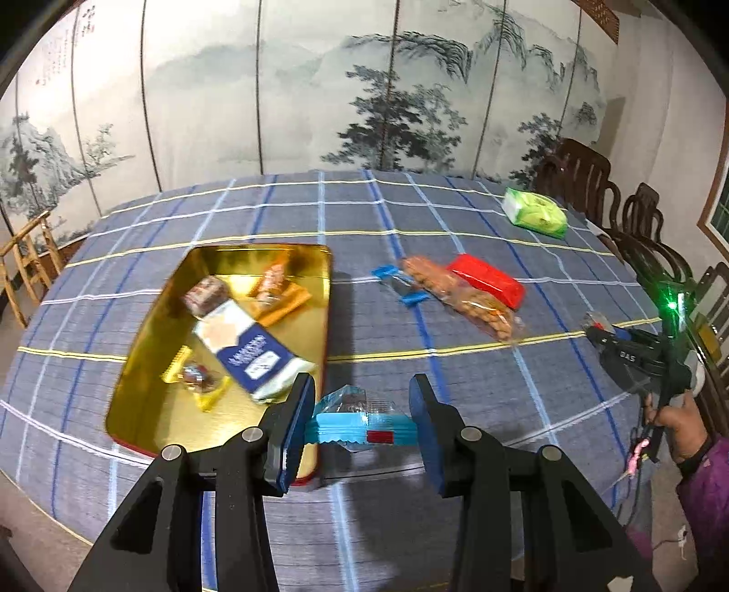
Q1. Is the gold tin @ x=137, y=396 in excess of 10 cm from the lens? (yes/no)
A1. Yes

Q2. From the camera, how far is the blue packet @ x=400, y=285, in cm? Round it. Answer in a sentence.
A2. The blue packet @ x=400, y=285 is at a depth of 31 cm.

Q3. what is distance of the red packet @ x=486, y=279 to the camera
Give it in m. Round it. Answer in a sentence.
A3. The distance from the camera to the red packet @ x=486, y=279 is 0.34 m.

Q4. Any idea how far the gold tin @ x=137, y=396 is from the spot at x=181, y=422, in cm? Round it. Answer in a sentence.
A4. The 3D distance between the gold tin @ x=137, y=396 and the spot at x=181, y=422 comes to 5 cm.

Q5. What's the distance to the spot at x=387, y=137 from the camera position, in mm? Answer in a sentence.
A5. Looking through the camera, the spot at x=387, y=137 is about 974 mm away.

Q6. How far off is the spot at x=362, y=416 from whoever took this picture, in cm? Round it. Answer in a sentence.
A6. From where the picture was taken, the spot at x=362, y=416 is about 10 cm away.

